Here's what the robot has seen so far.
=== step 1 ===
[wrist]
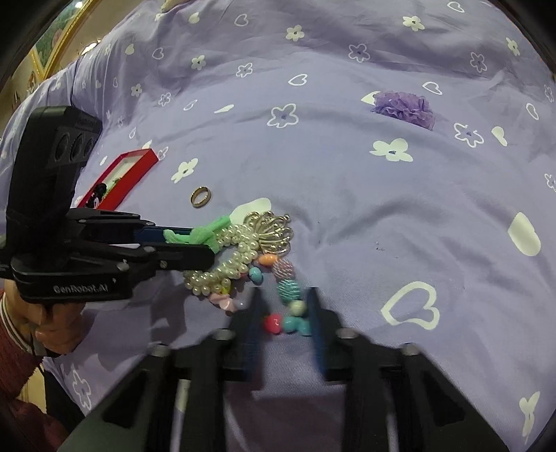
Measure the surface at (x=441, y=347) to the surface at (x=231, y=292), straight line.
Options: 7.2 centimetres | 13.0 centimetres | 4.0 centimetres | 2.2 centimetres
13.0 centimetres
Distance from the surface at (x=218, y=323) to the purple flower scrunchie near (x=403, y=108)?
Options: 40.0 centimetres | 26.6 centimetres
26.6 centimetres
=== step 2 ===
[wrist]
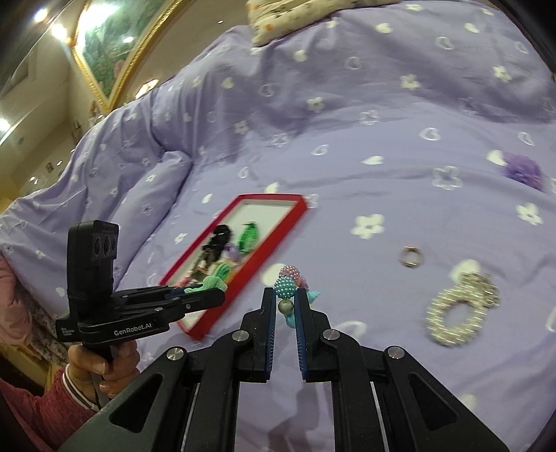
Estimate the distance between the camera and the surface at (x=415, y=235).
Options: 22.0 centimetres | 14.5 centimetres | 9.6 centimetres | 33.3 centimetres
22.0 centimetres
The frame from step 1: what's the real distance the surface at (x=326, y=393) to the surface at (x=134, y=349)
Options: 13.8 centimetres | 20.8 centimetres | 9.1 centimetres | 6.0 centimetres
13.8 centimetres
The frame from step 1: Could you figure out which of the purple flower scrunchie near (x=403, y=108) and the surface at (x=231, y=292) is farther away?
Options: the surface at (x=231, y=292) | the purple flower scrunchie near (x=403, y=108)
the purple flower scrunchie near (x=403, y=108)
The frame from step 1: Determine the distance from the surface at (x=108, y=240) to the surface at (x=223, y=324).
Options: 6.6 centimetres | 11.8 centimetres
11.8 centimetres
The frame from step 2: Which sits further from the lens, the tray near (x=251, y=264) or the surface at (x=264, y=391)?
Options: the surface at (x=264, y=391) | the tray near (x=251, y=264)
the tray near (x=251, y=264)
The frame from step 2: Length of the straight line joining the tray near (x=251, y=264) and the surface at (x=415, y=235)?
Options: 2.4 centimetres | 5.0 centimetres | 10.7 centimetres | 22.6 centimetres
22.6 centimetres
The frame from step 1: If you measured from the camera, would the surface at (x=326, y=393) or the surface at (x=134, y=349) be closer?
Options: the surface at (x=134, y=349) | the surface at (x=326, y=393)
the surface at (x=326, y=393)
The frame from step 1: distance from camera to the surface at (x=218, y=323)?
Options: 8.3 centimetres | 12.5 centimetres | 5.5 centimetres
12.5 centimetres
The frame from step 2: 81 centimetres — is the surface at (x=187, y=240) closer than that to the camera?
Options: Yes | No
Yes
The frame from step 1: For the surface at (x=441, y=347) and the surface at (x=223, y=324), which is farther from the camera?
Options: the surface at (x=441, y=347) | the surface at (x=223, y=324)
the surface at (x=223, y=324)
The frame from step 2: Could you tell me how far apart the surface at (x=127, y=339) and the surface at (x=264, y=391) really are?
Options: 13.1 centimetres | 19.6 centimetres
13.1 centimetres
